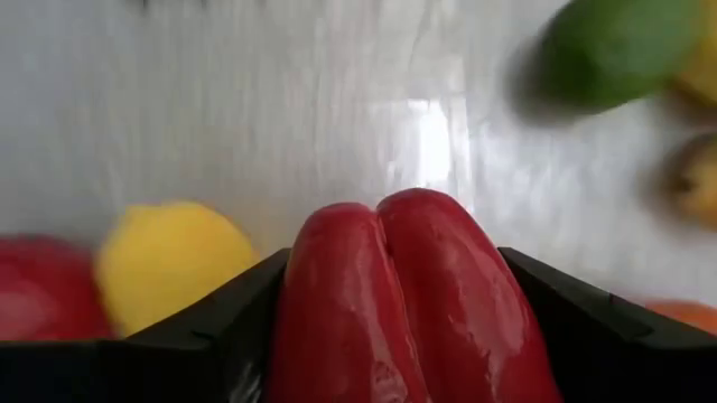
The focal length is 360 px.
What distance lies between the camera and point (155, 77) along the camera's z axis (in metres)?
0.174

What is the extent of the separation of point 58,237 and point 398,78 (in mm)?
182

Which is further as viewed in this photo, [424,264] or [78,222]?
[78,222]

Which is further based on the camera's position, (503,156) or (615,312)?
(503,156)

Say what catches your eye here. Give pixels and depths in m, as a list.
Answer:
- red lobed pepper (409, 302): 0.070 m

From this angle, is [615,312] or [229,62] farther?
[229,62]

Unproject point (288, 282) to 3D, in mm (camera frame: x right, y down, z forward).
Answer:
(-16, 17, 77)

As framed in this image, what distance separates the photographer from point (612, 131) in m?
0.177

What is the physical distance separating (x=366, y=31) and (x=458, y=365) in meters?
0.158

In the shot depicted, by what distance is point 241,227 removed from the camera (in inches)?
6.89

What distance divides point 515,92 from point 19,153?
0.243 meters

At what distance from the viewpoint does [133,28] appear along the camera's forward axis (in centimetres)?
17.4

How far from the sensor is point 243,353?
73 mm

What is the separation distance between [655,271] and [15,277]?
0.272m

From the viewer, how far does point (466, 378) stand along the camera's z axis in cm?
6.2

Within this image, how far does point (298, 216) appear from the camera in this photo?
0.175 metres

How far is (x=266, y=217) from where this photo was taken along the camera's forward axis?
17.5cm

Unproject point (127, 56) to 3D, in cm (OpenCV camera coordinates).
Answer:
(-11.4, -7.2, 17.4)
